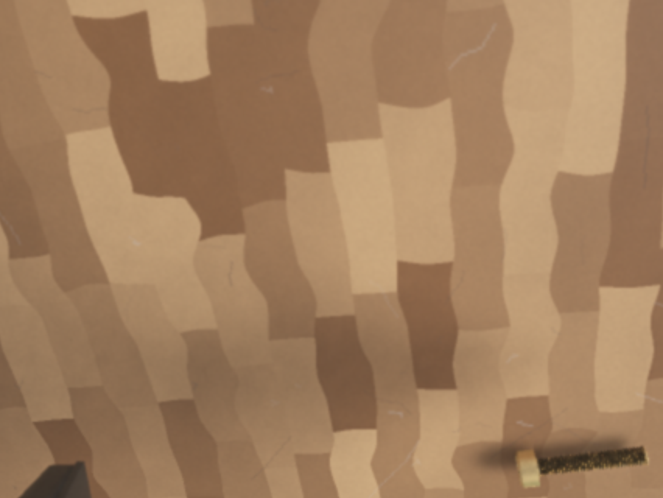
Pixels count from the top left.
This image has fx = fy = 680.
In three-dimensional space, how far apart are the bolt near (x=575, y=462) and the spot at (x=178, y=455), in mm? Digits only.
87

Could you tell me how far apart the spot at (x=108, y=347) and the spot at (x=511, y=139) really are, in mm? Digits only.
89

How far off is the spot at (x=459, y=481) from whoever took this picture, in mm? Digits only.
153

How far is the bolt near (x=575, y=462) from where the picture was taken, in mm? Digits only.
141

